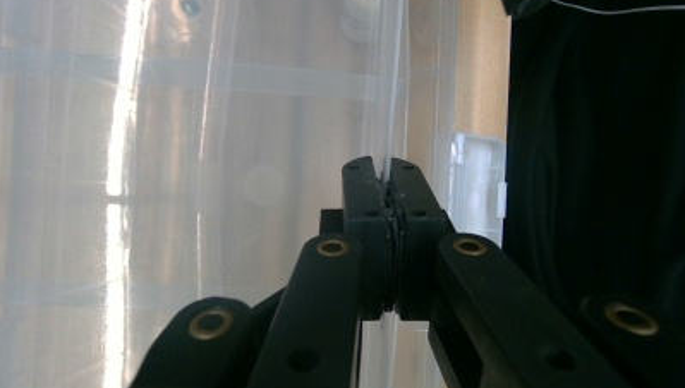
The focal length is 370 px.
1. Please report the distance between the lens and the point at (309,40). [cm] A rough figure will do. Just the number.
24
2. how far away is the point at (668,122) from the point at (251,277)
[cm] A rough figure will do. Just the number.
28
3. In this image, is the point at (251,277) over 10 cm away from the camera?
yes
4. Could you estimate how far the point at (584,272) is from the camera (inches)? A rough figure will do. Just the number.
11
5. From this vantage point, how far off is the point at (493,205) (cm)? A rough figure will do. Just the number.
21
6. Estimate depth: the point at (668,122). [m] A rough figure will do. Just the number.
0.23
